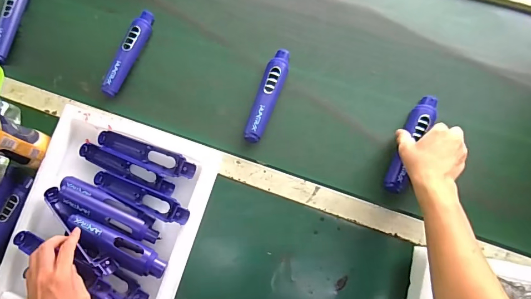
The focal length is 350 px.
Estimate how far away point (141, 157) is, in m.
0.58
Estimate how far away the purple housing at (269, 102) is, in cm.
61.3
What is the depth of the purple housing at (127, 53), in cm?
64.8
